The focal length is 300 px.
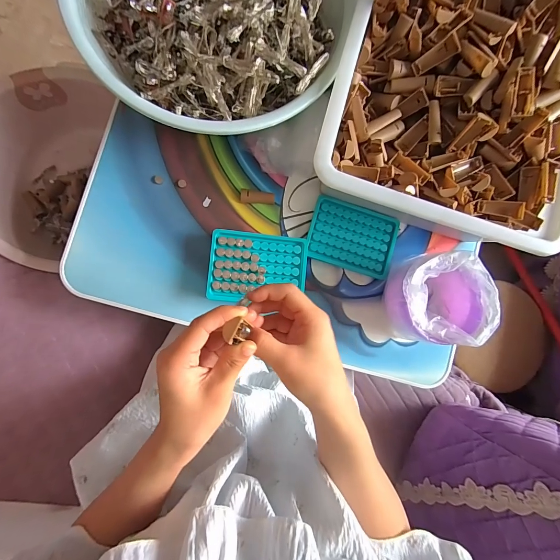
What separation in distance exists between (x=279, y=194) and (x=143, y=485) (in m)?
0.374

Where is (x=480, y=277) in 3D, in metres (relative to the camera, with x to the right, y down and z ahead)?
(0.250, -0.004, 0.374)

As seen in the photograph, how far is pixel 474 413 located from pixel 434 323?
0.173 metres

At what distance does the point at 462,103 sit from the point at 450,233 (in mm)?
190

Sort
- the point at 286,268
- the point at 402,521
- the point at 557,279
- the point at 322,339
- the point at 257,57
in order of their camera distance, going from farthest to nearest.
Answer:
the point at 557,279 > the point at 286,268 > the point at 257,57 > the point at 402,521 > the point at 322,339

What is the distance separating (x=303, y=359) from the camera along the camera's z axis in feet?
0.782

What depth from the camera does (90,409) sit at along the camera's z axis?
46.5cm

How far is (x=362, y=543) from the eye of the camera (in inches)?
8.88

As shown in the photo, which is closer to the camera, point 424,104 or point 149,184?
point 424,104

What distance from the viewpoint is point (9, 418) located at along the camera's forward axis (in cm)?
43.8

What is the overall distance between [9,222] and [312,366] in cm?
60.5

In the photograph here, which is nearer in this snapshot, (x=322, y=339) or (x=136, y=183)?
(x=322, y=339)

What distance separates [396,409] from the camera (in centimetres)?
53.0

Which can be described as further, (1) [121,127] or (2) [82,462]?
(1) [121,127]

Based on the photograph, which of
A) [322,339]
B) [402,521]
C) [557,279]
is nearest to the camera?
[322,339]

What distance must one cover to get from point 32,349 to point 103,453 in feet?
0.707

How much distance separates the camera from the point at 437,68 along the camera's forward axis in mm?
355

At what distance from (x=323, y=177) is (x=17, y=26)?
3.867 feet

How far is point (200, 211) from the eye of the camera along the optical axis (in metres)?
0.436

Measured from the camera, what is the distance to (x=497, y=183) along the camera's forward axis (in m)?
0.380

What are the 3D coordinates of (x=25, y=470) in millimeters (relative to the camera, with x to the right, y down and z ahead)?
(-369, 277, 435)

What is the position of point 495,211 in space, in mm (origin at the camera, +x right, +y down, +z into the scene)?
(268, -85, 374)

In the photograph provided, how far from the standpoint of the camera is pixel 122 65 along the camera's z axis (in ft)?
1.209
